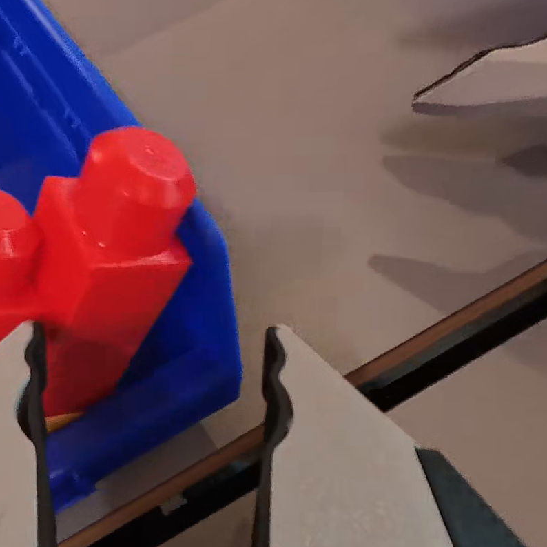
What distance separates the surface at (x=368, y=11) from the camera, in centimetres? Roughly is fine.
35 cm from the camera.

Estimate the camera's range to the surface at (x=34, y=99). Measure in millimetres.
Somewhere near 236 mm.

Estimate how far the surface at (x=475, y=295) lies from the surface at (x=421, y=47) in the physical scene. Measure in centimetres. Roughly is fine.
roughly 14 cm

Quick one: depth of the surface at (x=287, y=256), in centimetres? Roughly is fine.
Somewhere near 26 cm.

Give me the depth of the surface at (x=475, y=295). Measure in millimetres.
Depth: 255 mm.

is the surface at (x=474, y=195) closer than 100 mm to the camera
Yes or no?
no

